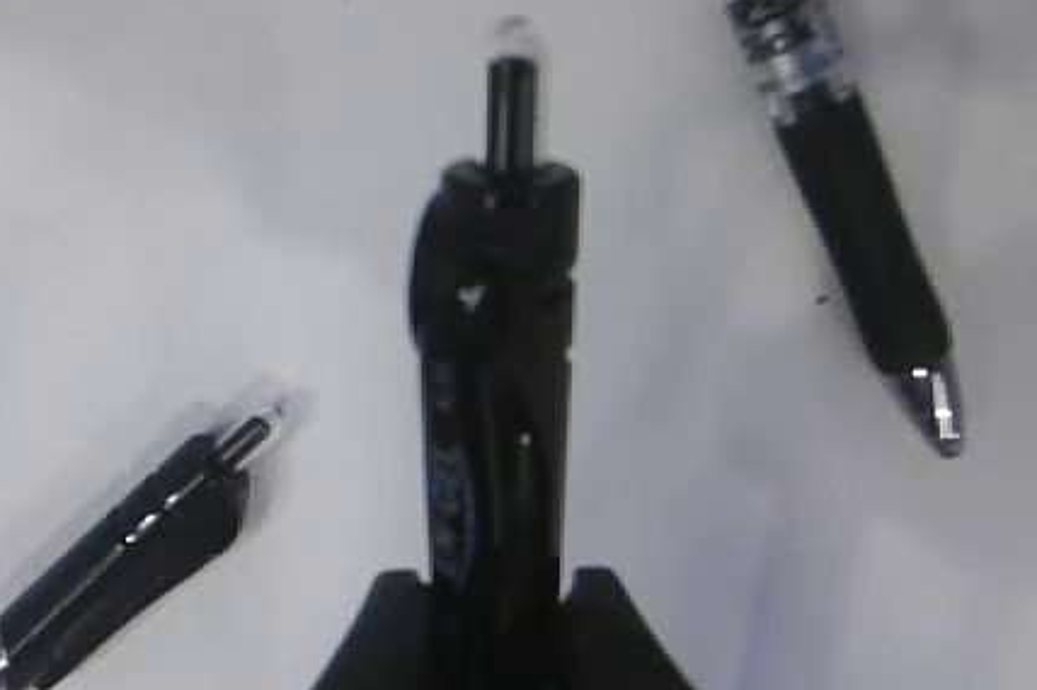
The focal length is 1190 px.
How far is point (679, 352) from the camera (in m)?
0.175
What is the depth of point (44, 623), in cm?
18.1
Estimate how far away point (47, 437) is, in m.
0.183
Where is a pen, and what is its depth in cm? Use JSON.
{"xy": [776, 8], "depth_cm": 15.3}
